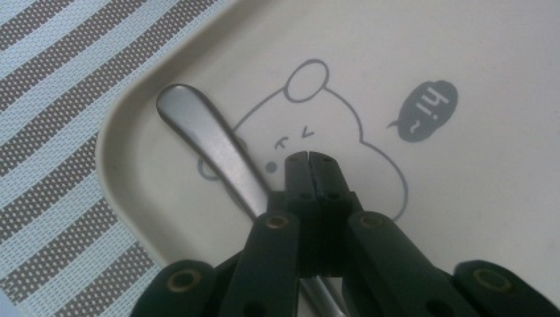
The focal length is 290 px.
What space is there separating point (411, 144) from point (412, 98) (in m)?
0.020

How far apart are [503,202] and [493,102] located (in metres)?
0.042

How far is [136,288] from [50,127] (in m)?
0.076

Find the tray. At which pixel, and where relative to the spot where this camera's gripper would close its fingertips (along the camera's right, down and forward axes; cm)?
(461, 198), offset (6.4, 0.9, 0.1)

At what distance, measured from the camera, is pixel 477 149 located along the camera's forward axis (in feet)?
0.387

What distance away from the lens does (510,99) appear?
12.2cm

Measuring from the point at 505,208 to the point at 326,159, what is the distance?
80mm

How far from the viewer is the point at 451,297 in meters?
0.049

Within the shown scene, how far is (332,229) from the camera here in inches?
3.02

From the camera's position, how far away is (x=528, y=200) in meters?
0.116

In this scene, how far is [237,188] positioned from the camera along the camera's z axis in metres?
0.111

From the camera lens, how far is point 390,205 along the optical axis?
114mm

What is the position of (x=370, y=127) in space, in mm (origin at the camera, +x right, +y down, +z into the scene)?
(37, -13, 118)

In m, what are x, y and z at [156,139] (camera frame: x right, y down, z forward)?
(-0.050, -0.008, 0.115)

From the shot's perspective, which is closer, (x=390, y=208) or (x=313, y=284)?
(x=313, y=284)

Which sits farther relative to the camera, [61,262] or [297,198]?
[61,262]

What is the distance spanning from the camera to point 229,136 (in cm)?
11.4

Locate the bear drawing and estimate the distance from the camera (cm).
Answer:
(330, 132), 11.8 cm
